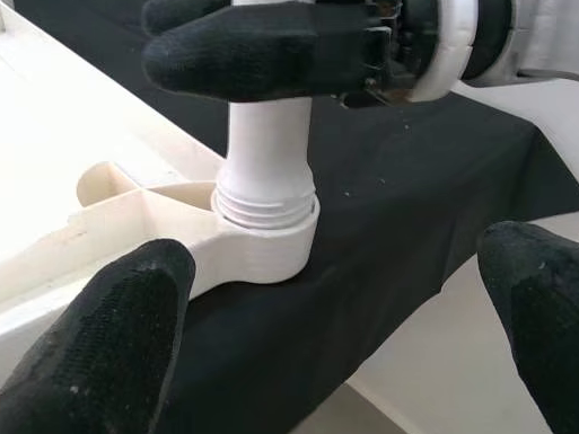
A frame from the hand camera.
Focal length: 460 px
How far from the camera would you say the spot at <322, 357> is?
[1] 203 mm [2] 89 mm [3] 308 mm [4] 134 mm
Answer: 3
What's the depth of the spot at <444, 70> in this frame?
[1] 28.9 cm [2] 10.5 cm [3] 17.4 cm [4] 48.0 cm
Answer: 3
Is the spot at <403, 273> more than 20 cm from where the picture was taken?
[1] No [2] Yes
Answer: 2
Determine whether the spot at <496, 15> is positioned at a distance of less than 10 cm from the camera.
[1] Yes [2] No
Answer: 2
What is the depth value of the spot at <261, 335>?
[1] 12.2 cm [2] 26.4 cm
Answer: 2
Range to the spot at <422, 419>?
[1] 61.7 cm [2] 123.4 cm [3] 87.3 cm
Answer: 3
